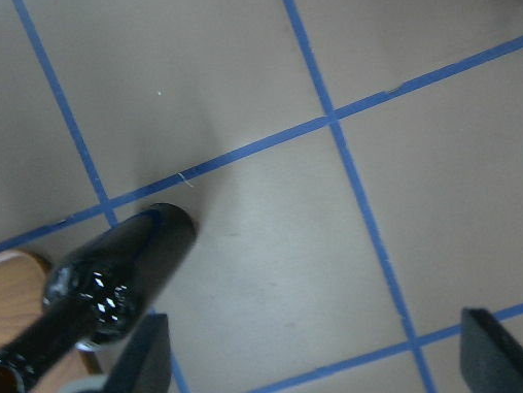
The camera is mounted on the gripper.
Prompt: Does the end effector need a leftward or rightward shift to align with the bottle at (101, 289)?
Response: left

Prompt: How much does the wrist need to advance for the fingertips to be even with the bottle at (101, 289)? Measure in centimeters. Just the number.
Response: 14.3

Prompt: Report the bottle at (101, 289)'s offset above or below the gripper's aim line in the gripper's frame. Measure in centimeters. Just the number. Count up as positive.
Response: -4.7

